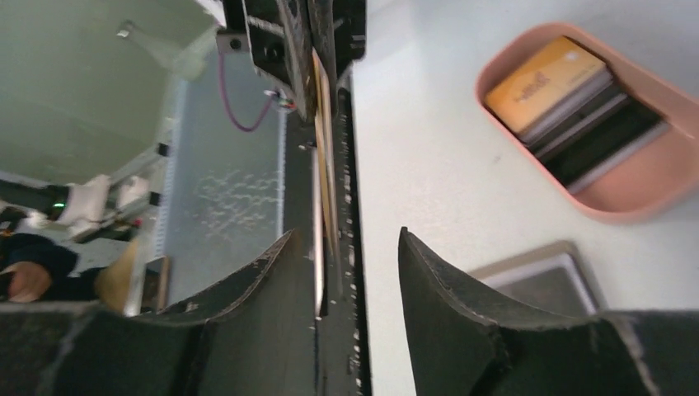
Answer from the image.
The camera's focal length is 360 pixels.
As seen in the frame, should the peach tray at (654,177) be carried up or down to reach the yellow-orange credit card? up
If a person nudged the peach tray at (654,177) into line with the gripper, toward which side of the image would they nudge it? left
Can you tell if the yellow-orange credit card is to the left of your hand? no
